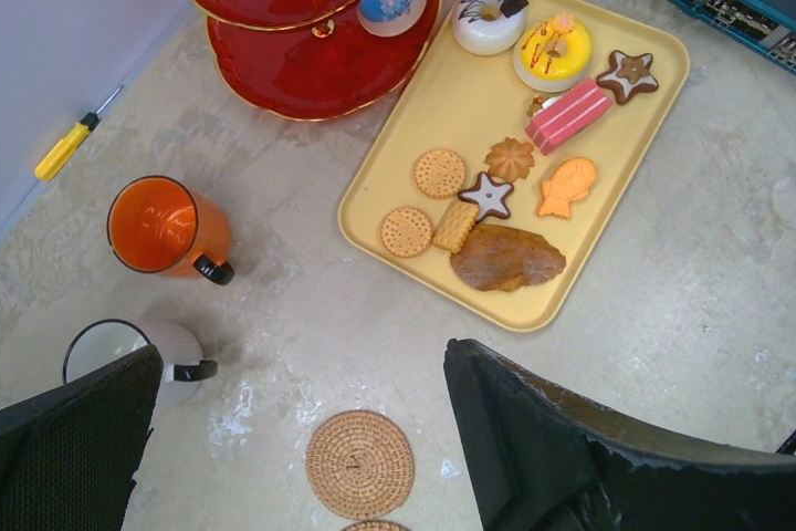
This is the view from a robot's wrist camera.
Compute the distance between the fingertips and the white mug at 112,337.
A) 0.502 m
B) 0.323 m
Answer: B)
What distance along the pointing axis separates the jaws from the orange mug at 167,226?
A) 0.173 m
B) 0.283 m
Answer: B)
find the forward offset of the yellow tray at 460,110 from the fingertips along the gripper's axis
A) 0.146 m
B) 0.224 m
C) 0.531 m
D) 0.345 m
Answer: D)
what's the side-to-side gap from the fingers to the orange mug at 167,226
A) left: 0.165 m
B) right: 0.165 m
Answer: A)
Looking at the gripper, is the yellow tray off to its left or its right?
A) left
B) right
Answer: B)
